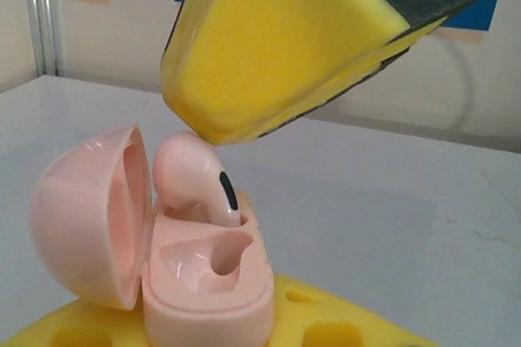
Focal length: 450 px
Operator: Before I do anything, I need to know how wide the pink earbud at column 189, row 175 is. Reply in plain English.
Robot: The span of the pink earbud at column 189, row 175 from edge to edge is 1.2 centimeters.
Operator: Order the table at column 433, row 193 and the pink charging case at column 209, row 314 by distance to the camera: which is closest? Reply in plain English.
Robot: Of the table at column 433, row 193 and the pink charging case at column 209, row 314, the camera is closer to the pink charging case.
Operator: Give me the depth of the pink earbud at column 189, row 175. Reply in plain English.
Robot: The pink earbud at column 189, row 175 sits 7.9 centimeters from the camera.
